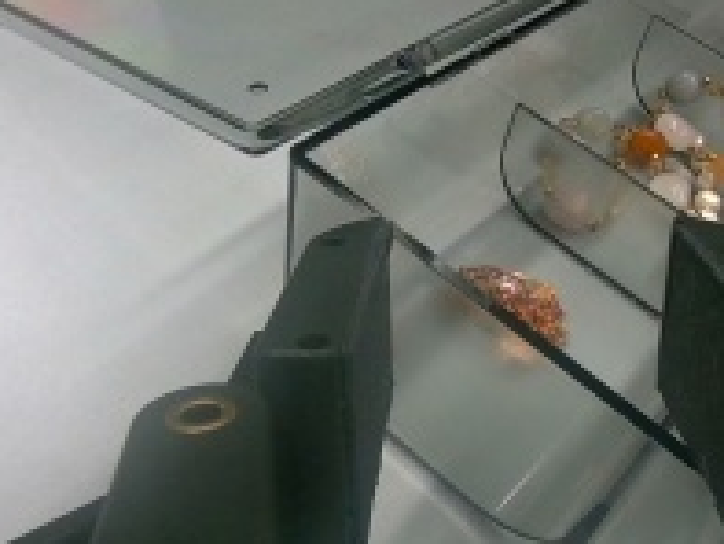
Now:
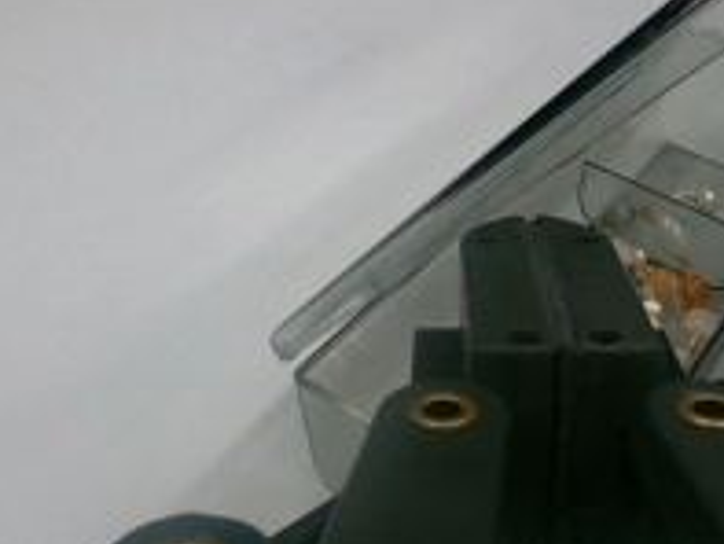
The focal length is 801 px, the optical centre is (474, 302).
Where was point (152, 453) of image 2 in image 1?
[60, 266]
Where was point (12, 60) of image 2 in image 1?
out of view
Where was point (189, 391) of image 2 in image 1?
[120, 199]
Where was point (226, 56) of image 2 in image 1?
out of view
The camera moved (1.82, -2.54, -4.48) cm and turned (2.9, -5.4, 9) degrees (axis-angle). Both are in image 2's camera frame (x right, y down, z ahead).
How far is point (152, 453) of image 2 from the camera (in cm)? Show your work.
Same point in image 1: (60, 266)
Lens distortion: small
Corrected for the turn = (60, 266) rotated by (-2.9, 5.4, -9) degrees = (153, 364)
Disparity in y = 364 - 453 = -89 px
Pixels from centre = 364 - 302 = 62 px
Depth = (focal length × move down - pixels from centre × move ahead) / disparity = (801 × (-2.54) - 62 × (-4.48)) / (-89) = (-2034.54 - (-277.76)) / (-89) = -1756.78 / (-89) = 19.7 cm
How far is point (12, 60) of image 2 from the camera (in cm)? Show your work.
Same point in image 1: out of view, so can't triangulate
Depth ≈ 30.7 cm
